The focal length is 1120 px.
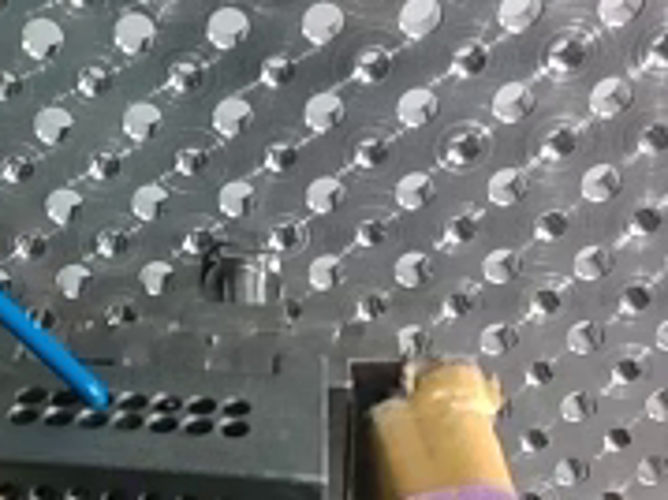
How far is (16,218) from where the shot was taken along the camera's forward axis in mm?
252

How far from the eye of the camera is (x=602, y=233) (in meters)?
0.269

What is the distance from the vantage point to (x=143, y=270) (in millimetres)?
262

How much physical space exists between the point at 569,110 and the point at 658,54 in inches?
0.82

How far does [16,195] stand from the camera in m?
0.250

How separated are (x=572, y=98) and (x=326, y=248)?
63 mm

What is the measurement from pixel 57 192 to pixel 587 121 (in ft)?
0.388

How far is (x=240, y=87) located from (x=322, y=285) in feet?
0.178

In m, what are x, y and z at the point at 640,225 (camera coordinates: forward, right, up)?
(0.269, 0.069, 0.006)

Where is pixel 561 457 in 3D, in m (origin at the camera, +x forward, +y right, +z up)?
(0.298, 0.057, -0.053)

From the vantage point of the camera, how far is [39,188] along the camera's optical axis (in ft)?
0.819

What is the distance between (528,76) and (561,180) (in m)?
0.027

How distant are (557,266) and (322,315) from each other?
5.6 centimetres

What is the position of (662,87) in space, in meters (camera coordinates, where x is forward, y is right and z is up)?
(0.253, 0.069, 0.035)

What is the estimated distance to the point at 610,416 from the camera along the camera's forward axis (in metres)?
0.293

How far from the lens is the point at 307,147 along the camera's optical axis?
0.828ft

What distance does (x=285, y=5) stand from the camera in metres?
0.236

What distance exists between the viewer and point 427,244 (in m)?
0.266
